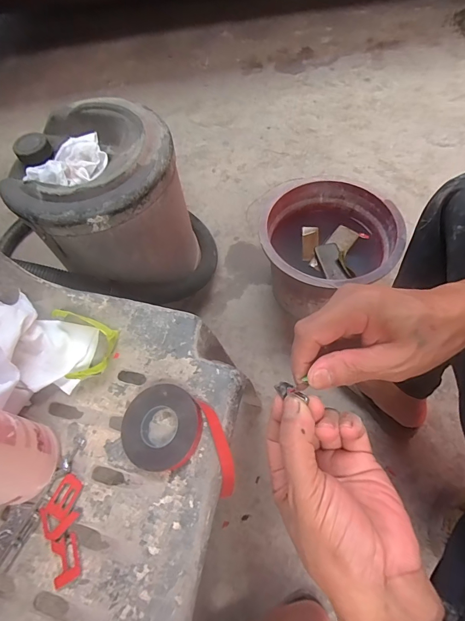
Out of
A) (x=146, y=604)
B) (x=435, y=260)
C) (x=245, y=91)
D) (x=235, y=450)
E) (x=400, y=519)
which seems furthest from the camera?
(x=245, y=91)

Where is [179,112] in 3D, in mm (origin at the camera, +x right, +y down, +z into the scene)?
(-178, -665, 1186)

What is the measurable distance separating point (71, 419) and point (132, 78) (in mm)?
1336

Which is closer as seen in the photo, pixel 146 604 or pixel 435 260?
pixel 146 604

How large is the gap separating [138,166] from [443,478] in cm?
77.4

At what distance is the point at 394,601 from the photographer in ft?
0.634

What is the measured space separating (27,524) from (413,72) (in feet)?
5.160

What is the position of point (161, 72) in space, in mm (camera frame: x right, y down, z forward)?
(-257, -863, 1277)

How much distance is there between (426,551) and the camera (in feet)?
2.009

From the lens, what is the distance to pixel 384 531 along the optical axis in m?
0.211

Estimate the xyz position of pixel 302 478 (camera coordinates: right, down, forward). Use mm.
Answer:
(42, 102, 215)

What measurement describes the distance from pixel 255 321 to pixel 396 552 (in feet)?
2.137

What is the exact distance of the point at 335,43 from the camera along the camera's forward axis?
1.340m

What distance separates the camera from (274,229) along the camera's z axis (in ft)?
2.547

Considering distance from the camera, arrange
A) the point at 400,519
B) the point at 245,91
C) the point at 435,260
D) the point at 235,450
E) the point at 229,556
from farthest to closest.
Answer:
the point at 245,91, the point at 235,450, the point at 229,556, the point at 435,260, the point at 400,519

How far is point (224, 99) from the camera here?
1.218 metres

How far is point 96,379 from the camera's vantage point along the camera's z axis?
1.321 ft

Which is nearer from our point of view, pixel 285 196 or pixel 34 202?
pixel 34 202

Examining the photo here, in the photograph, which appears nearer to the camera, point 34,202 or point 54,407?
point 54,407

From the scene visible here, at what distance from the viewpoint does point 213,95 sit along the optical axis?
4.031ft

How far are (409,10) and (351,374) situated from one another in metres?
1.786

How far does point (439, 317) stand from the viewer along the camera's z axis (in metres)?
0.235

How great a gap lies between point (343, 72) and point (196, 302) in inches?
39.94
